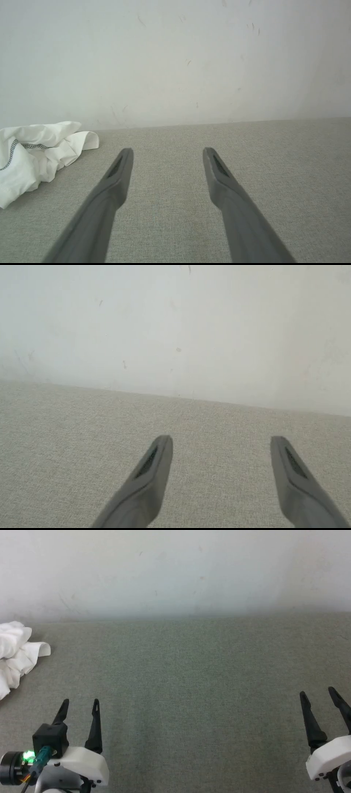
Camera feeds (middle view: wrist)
Pixel (120, 265) lies at roughly 0.49 m from the camera.
By my estimate, pixel (172, 505) is 0.26 m from the camera.
From where the picture was taken, pixel (101, 466) is about 0.31 m away.
A straight line from pixel (124, 522) to pixel (172, 505) would be 0.20 m long.
The estimated distance from pixel (260, 279) to pixel (101, 466) is 0.38 m.
The distance from pixel (120, 265) to pixel (350, 479) is 0.50 m.
Pixel (113, 332) appears at a camera distance of 0.57 m.
